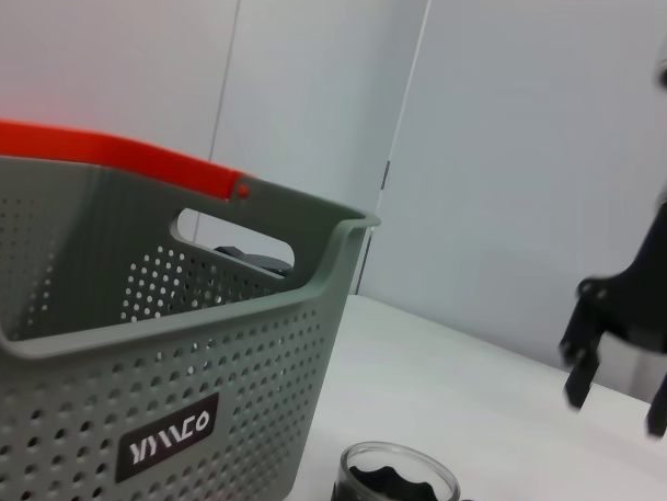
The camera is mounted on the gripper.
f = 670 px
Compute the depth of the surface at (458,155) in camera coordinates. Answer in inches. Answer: 37.2 in
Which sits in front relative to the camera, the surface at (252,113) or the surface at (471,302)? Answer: The surface at (252,113)
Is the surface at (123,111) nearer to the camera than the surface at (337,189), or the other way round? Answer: The surface at (123,111)
